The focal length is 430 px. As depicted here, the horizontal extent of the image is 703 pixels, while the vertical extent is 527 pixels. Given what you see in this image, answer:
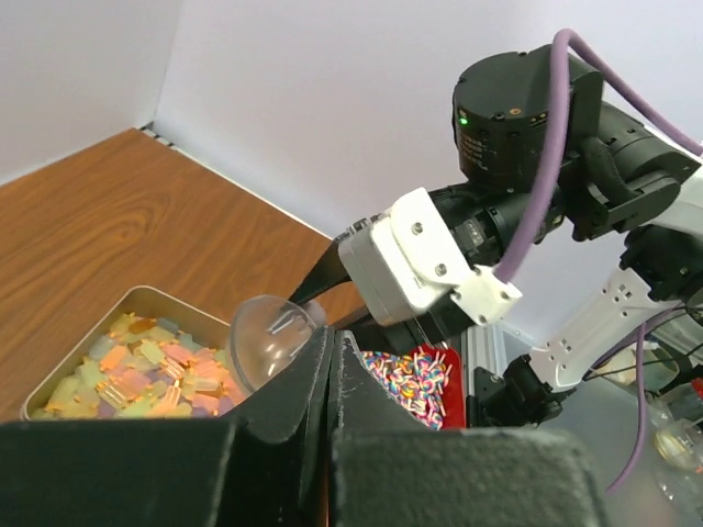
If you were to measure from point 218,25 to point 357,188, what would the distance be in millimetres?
372

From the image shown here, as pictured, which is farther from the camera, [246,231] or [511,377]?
[246,231]

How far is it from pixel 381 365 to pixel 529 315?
44.3 centimetres

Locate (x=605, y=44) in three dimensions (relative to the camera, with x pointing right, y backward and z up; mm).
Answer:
(369, -631, 332)

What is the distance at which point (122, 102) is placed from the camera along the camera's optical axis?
713mm

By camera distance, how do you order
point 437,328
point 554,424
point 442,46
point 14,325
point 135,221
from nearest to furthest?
point 554,424 → point 437,328 → point 14,325 → point 135,221 → point 442,46

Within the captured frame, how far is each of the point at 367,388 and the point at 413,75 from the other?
2.361 ft

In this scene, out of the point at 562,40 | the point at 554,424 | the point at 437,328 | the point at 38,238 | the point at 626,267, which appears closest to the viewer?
the point at 554,424

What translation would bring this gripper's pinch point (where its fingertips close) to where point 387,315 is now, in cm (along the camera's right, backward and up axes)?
(2.0, -3.5, 0.4)

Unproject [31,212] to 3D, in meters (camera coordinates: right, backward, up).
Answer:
(-0.420, -0.543, 0.070)

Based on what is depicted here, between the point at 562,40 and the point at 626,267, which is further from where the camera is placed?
the point at 626,267

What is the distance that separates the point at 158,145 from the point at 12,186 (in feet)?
0.876

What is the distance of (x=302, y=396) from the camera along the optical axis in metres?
0.082

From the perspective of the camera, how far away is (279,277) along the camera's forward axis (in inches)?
27.24

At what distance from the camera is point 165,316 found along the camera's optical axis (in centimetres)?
51.2

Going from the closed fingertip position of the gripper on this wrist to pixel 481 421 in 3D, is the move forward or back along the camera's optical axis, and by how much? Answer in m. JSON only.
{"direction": "back", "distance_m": 0.061}

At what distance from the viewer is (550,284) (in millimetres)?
878

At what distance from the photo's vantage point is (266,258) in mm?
708

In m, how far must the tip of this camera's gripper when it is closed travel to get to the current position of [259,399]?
0.066

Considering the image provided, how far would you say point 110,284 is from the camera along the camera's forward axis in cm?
52.7

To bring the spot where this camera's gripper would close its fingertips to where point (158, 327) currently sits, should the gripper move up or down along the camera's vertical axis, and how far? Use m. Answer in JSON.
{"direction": "down", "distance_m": 0.048}

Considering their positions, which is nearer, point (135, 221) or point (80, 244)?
point (80, 244)

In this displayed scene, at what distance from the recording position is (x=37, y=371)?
41.8cm

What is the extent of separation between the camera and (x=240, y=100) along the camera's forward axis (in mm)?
794

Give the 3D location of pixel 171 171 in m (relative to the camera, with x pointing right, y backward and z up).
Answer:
(-0.326, -0.743, 0.166)

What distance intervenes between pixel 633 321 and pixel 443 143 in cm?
42.7

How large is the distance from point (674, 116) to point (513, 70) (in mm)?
632
